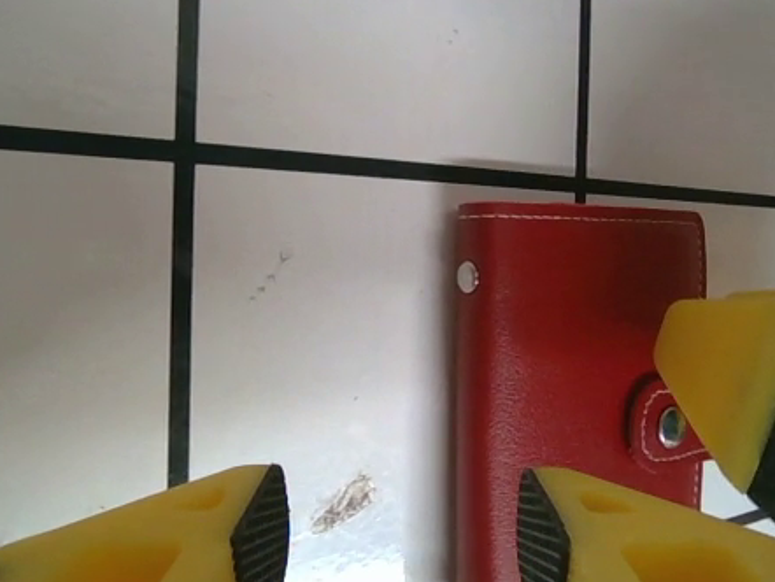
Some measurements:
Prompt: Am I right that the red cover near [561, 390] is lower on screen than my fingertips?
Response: no

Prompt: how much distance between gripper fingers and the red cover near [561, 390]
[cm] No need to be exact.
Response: 7 centimeters

